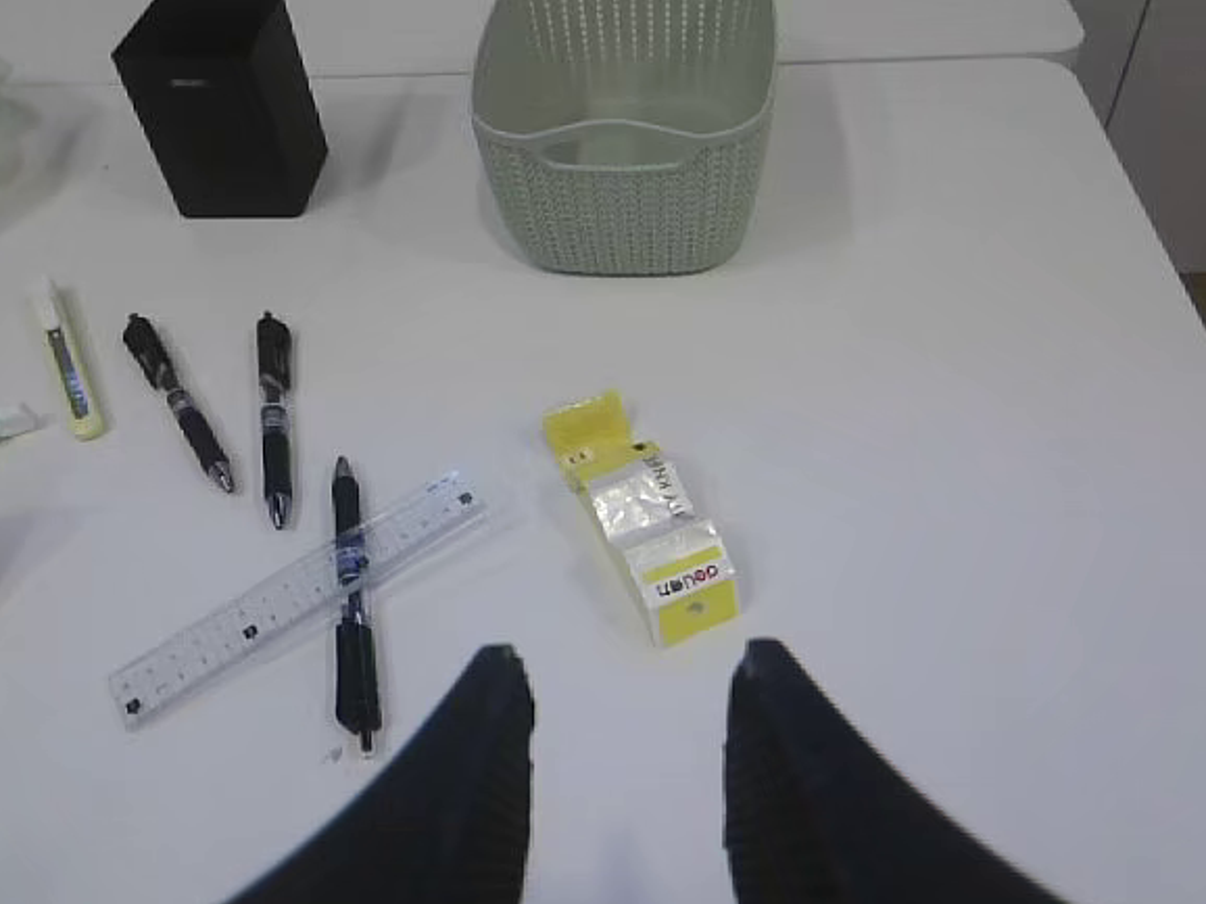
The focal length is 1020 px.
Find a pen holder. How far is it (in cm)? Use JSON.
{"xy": [211, 69], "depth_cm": 53.7}
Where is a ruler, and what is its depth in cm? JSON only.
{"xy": [443, 508], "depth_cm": 43.5}
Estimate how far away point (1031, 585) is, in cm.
41.8
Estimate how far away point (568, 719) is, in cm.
39.0
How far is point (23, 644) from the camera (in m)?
0.423
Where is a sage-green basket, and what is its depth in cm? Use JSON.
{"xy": [618, 105], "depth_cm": 66.6}
